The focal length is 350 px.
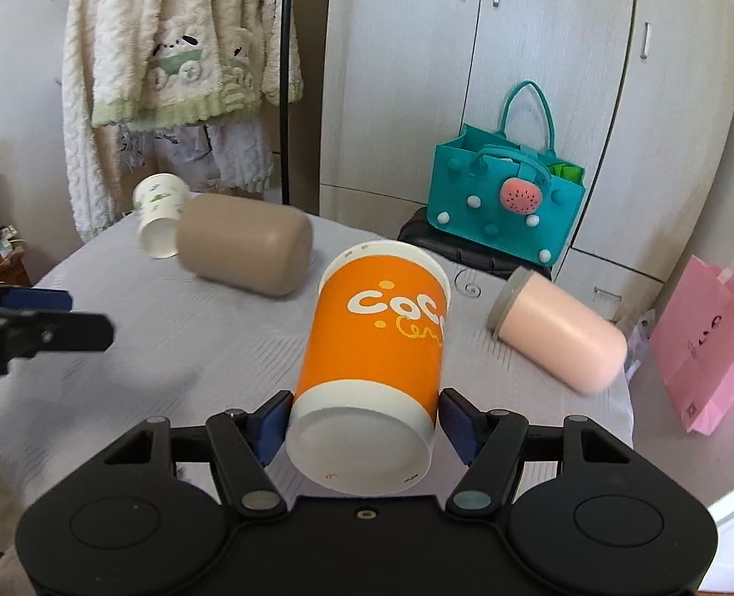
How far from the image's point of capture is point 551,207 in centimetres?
59.5

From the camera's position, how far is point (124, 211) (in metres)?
0.84

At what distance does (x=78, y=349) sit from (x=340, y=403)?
126 millimetres

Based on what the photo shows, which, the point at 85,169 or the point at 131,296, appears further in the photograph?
the point at 85,169

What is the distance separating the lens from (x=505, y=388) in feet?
0.81

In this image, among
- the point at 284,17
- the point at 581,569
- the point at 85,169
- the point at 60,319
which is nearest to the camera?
the point at 581,569

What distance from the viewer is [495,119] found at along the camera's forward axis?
706 mm

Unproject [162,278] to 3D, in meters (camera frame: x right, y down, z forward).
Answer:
(-0.197, -0.021, 0.304)

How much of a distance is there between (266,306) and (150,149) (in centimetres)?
135.8

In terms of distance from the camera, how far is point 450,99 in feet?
2.33

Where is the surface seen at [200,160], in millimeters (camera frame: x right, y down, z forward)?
(-618, -522, 1163)

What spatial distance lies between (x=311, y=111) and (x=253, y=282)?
0.95 meters

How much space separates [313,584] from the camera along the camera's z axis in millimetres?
37

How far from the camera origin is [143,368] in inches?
8.78

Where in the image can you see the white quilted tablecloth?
(121, 347)

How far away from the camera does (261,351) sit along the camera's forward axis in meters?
0.25

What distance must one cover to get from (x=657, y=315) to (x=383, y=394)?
1030 mm

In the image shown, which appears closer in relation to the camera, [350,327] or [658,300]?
[350,327]
